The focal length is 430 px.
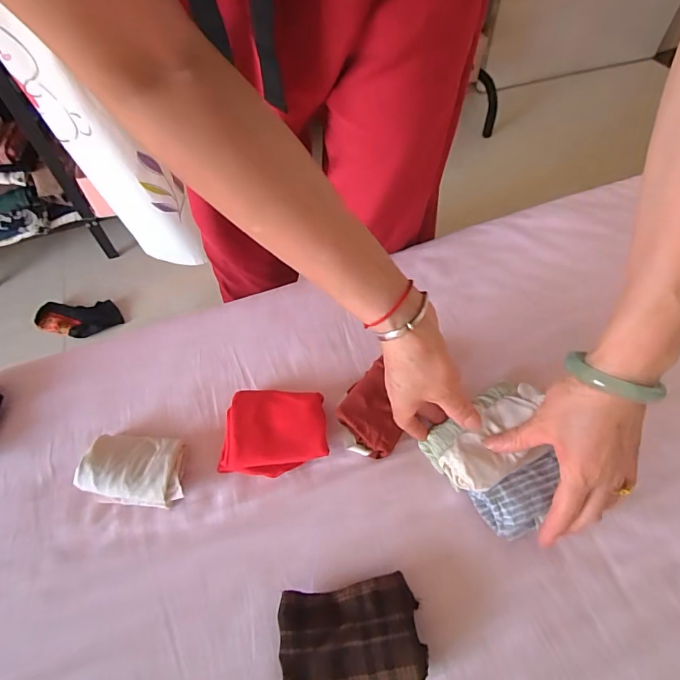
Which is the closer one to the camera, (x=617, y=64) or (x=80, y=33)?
(x=80, y=33)

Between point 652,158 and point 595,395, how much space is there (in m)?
0.158

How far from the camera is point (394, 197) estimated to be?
52.3 cm

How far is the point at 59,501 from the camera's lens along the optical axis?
408mm

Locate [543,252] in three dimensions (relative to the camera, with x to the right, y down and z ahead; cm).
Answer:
(26.8, -11.6, 56.6)

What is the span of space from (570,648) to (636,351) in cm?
23.3

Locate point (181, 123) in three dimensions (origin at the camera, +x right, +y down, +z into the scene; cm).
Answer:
(-9.2, -12.5, 24.8)

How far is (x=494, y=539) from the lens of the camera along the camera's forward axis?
373 mm

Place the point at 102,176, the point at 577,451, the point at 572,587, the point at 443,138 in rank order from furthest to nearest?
the point at 102,176
the point at 443,138
the point at 572,587
the point at 577,451

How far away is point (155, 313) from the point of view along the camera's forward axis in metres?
1.124

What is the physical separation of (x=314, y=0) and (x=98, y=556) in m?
0.526

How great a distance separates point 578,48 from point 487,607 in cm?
227.9

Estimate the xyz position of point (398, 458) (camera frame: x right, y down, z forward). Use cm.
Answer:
(5.7, 11.6, 42.1)

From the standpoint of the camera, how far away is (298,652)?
1.012ft

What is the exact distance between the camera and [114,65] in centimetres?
22.5

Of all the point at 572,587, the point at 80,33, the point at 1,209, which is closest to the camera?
the point at 80,33

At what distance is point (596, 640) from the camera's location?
331 mm

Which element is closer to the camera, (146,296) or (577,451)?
(577,451)

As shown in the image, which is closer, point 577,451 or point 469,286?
point 577,451

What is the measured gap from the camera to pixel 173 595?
35.8 cm

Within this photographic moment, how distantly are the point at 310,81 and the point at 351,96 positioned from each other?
46mm

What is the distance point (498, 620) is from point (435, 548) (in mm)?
68

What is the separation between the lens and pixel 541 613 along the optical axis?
0.340 metres
